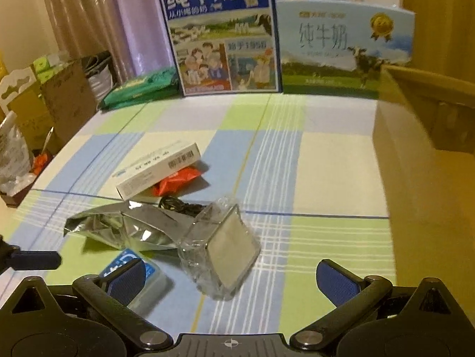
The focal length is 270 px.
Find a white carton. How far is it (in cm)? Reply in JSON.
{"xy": [145, 172], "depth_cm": 33.0}
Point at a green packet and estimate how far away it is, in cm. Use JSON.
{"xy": [159, 84], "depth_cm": 55.0}
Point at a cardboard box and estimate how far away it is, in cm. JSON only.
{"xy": [445, 135], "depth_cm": 31.4}
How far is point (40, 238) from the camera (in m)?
0.332
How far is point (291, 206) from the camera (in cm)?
31.2
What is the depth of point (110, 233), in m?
0.289
